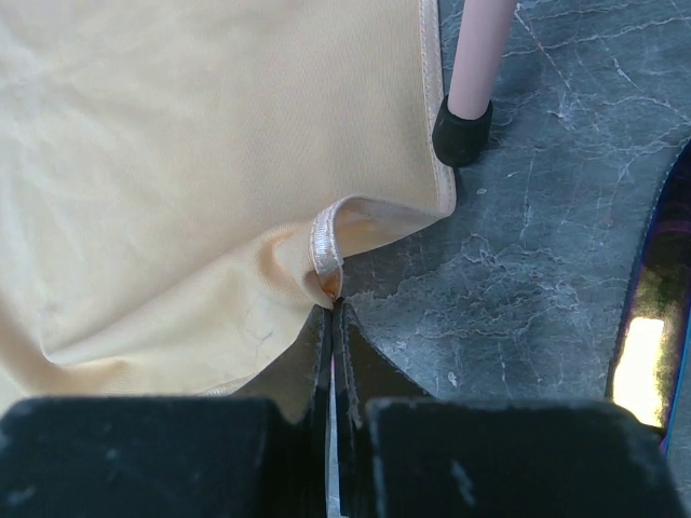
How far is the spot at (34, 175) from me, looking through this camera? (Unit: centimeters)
28.0 centimeters or so.

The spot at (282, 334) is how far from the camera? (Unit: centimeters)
Roughly 22.0 centimeters from the viewpoint.

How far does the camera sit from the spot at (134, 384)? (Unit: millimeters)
259 millimeters from the camera.

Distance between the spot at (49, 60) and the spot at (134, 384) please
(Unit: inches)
Somewhere around 7.8 inches.

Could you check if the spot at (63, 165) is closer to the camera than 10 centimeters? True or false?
False

